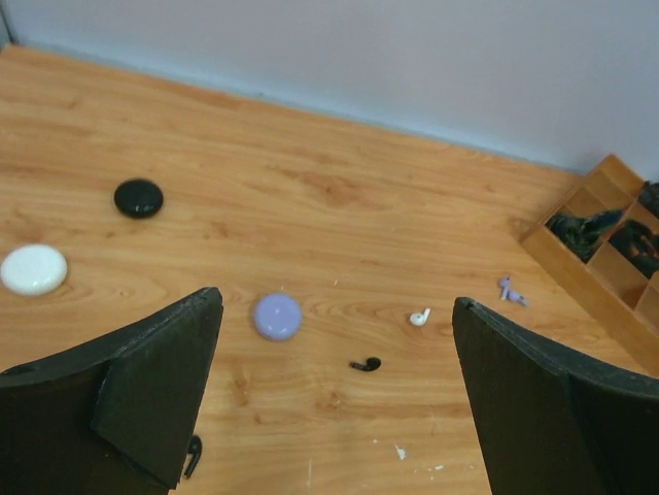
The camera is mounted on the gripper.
Between the black disc located at (139, 197) and the white disc located at (33, 268), which is nearer the lens?
the white disc
Does the lavender disc located at (276, 317) measure less than 2.1 cm from side to side? Return a boolean.
false
